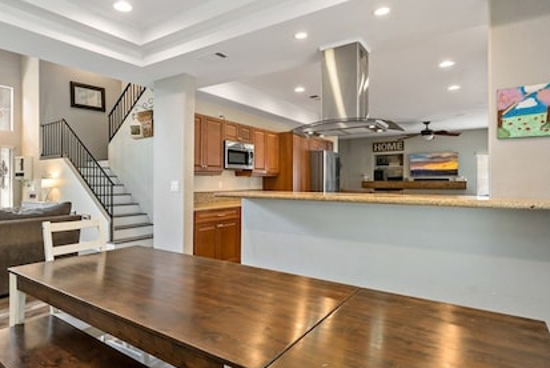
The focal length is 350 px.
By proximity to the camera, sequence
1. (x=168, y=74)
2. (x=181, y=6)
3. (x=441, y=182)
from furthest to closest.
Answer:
(x=441, y=182), (x=168, y=74), (x=181, y=6)

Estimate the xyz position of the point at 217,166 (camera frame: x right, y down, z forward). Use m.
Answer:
(-0.91, -0.28, 5.35)

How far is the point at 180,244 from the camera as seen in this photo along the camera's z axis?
3990mm

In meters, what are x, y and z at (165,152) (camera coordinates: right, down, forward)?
(-1.34, -0.38, 4.11)

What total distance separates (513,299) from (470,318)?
1.12 metres

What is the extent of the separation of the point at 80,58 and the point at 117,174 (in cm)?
346

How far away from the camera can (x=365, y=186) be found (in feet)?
34.5

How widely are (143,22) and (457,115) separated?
6702 mm

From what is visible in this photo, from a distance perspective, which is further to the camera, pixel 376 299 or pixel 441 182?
pixel 441 182

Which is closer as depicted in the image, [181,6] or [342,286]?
[342,286]

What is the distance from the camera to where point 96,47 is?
316 cm

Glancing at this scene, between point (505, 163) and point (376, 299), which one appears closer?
point (376, 299)

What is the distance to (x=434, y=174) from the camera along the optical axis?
33.5 feet

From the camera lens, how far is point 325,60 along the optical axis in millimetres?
3373

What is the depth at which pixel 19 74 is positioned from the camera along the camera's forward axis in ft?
24.7

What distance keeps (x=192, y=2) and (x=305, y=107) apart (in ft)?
14.2

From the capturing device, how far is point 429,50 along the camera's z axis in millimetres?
4137

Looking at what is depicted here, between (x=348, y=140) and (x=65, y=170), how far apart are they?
8049 mm

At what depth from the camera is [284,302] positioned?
1.47m

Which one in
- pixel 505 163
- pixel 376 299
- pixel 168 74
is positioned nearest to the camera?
pixel 376 299

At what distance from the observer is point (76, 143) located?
7135mm

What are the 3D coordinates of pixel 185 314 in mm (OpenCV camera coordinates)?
(-341, 485, 1294)

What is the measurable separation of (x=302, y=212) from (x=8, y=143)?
25.7 ft
